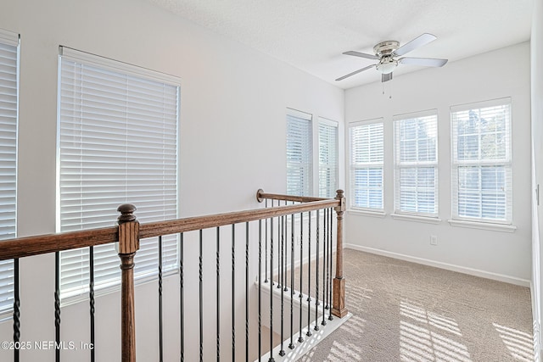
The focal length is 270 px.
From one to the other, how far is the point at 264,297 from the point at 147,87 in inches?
96.6

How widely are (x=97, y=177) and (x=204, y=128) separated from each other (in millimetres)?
1025

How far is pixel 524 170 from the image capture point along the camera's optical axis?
9.61ft

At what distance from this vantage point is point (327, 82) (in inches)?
166

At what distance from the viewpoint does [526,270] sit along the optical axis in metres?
2.92

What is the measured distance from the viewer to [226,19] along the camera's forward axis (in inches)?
100

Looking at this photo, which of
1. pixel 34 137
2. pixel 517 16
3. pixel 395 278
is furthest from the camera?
pixel 395 278

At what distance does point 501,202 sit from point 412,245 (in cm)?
116

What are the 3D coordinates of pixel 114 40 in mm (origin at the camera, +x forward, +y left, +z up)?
(2113, 1231, 1108)

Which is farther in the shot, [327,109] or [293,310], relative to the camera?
[327,109]

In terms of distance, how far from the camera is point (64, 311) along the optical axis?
1.89 m

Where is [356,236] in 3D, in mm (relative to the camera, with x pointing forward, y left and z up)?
(4430, -1406, -923)

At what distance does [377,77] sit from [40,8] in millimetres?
3797

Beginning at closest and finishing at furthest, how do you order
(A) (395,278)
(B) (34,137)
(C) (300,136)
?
1. (B) (34,137)
2. (A) (395,278)
3. (C) (300,136)

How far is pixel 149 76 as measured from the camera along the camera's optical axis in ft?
7.56

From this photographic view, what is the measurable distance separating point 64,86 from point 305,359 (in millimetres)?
2525

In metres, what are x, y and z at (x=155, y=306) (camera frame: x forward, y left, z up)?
(2.33, 1.00, -1.09)

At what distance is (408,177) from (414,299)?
1846 millimetres

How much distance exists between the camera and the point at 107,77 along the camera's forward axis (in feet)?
6.88

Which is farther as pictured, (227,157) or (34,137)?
(227,157)

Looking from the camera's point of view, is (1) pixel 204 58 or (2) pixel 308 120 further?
(2) pixel 308 120

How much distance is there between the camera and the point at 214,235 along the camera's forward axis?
2705 mm

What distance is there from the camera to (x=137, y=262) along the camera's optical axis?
226 centimetres
